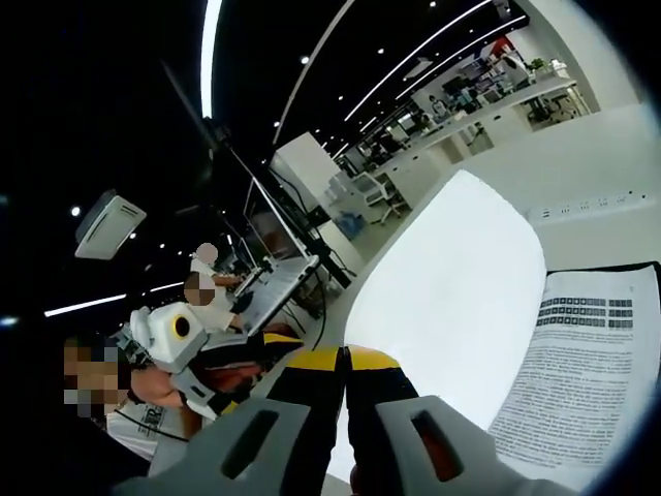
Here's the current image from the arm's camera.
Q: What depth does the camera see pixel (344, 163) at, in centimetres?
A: Around 500.3 centimetres.
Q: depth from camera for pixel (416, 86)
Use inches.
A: It's roughly 161.6 inches from the lens.
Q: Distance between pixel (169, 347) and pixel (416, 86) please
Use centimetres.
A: Roughly 624.9 centimetres in a straight line.
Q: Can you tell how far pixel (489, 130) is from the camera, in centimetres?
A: 149.2 centimetres from the camera.
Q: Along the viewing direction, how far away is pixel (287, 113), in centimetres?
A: I'd estimate 326.7 centimetres.
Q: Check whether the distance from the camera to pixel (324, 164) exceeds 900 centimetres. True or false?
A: False
